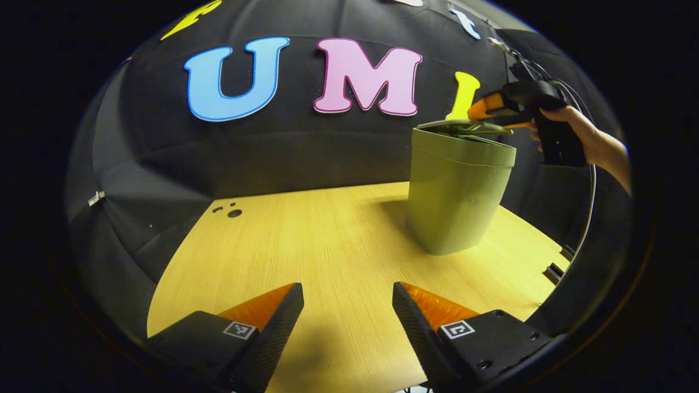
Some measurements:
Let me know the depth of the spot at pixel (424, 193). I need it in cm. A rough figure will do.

41cm

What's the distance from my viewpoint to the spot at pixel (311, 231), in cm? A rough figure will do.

49cm

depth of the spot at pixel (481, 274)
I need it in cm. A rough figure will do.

31cm

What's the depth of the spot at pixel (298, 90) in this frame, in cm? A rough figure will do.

46cm

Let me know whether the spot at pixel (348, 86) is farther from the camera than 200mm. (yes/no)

Yes

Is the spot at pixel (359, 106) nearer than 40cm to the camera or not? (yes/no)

No

